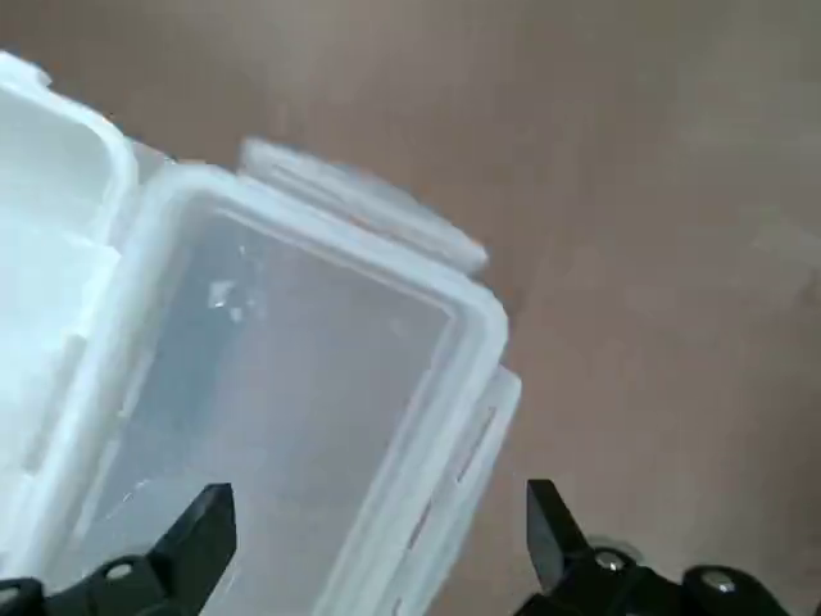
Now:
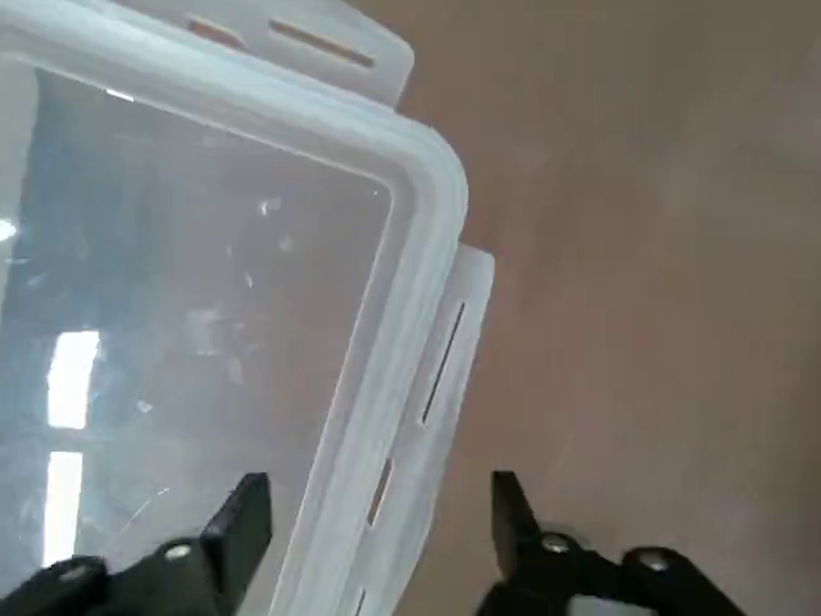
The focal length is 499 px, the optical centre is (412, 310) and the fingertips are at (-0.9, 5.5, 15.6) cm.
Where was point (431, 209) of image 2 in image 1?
[479, 341]
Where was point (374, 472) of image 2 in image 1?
[416, 511]
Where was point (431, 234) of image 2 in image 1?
[477, 356]
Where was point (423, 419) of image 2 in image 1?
[460, 478]
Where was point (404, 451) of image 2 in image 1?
[443, 496]
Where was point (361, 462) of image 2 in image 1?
[405, 504]
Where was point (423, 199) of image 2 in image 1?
[474, 332]
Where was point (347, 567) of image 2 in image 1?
[387, 580]
